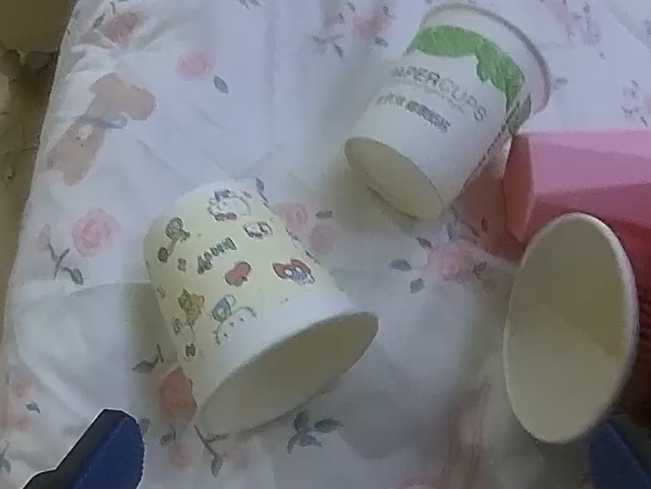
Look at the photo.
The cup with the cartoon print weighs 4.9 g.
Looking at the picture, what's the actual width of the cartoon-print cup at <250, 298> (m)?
approximately 0.058m
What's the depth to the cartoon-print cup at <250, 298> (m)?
approximately 0.155m
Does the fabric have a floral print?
Yes, it does.
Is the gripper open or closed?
Open.
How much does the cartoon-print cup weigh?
4.9 g.
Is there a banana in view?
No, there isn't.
